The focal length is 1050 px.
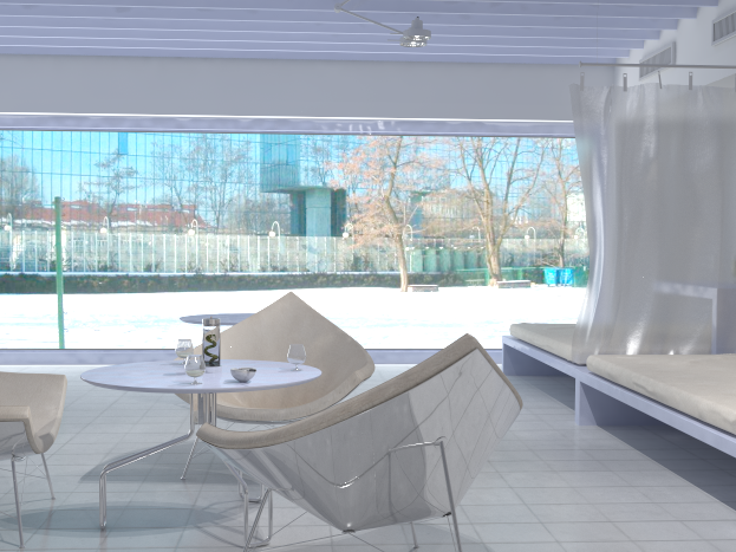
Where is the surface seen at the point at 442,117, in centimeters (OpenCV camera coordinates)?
(60, -128, 848)

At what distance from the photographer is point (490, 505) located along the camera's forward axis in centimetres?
394

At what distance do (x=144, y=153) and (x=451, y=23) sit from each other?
4.12 meters

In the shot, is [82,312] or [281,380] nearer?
[281,380]

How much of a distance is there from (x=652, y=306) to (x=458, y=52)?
3.13 m

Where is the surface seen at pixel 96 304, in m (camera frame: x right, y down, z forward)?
(-2.61, 0.27, 10.10)

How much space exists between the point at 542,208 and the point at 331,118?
2790mm

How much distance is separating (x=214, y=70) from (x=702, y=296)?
172 inches

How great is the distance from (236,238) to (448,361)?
774 centimetres

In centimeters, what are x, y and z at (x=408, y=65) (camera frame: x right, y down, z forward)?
(32, -169, 844)

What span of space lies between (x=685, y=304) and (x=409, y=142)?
4.87 meters

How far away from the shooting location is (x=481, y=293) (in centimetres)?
1034

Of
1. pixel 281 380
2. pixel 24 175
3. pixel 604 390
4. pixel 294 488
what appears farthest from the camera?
pixel 24 175

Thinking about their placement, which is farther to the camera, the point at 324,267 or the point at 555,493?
the point at 324,267

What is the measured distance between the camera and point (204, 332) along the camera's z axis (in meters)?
3.64

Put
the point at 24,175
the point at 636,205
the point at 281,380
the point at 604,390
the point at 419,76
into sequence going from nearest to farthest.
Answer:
the point at 281,380 → the point at 604,390 → the point at 636,205 → the point at 419,76 → the point at 24,175

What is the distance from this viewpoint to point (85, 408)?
6230 mm

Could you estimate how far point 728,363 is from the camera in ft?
16.9

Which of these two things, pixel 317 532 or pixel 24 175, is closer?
pixel 317 532

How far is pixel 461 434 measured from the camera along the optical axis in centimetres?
277

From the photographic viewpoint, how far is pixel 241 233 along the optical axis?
10.2 meters

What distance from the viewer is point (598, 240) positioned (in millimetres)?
5769

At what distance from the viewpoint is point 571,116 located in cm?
854
